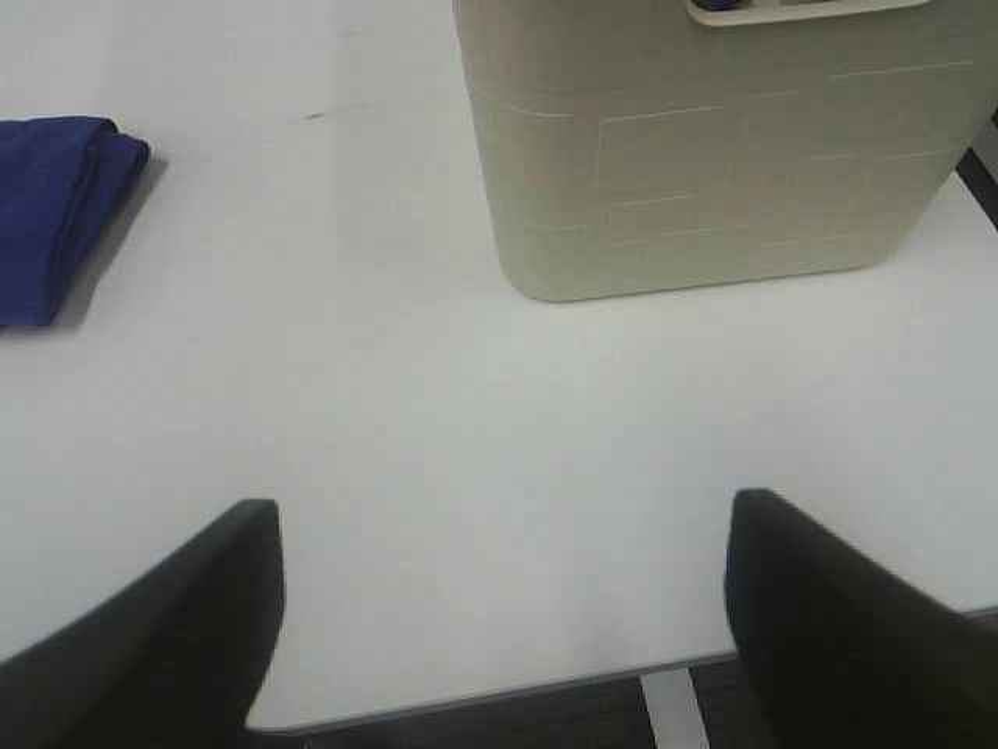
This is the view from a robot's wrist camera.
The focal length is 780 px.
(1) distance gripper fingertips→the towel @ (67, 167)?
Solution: Around 0.379 m to the towel @ (67, 167).
